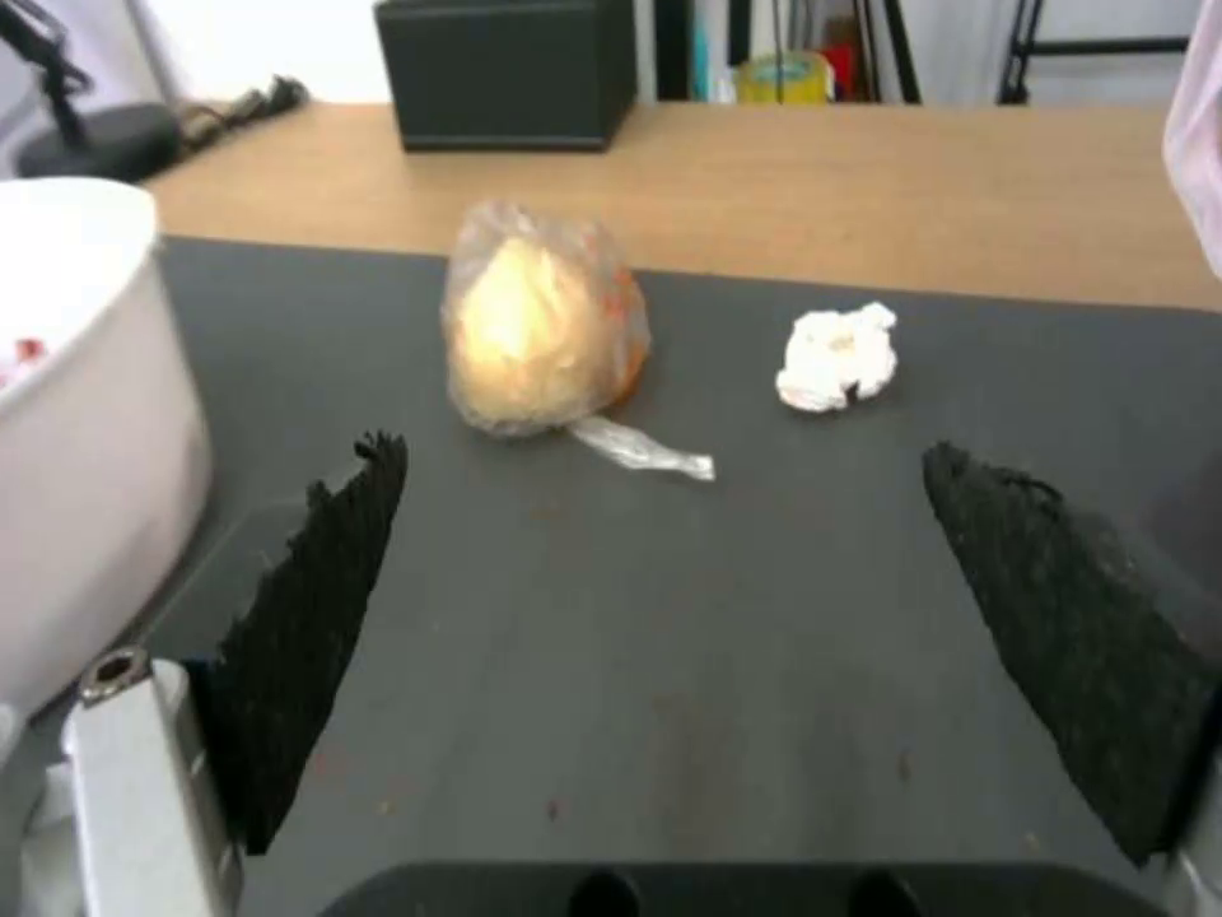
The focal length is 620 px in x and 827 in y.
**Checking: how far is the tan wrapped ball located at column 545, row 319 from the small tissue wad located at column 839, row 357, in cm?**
Around 13.6 centimeters.

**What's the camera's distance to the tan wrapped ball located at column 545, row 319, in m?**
Around 0.274 meters.

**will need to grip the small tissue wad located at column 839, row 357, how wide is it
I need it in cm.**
Around 4.9 centimeters.

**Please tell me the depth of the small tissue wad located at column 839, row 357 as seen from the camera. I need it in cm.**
Around 28.6 centimeters.

